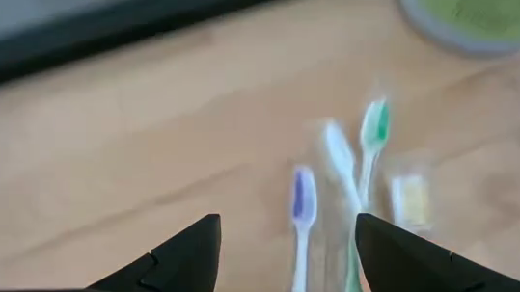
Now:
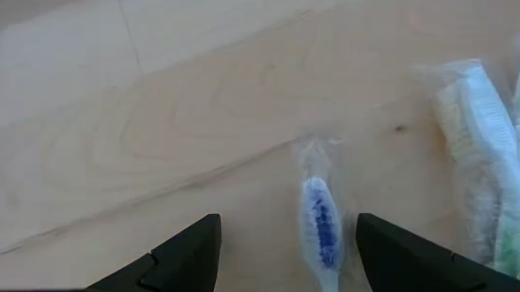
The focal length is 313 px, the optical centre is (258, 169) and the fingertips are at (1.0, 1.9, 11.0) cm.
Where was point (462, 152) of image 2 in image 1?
[325, 175]
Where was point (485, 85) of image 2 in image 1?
[337, 133]
